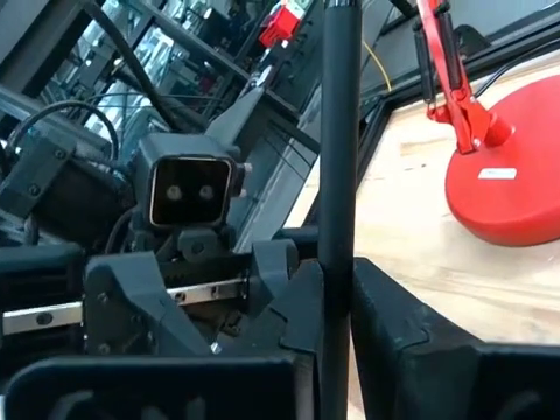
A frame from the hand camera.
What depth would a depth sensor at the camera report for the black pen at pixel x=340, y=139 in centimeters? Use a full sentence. The distance from the camera to the black pen at pixel x=340, y=139 comes out to 9.4 centimeters.
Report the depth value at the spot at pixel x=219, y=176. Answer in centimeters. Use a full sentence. From the viewpoint of this photo, the spot at pixel x=219, y=176 is 21.4 centimeters away.
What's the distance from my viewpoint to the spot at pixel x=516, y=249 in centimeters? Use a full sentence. Along the camera's viewing axis, the spot at pixel x=516, y=249 is 28.1 centimeters out.
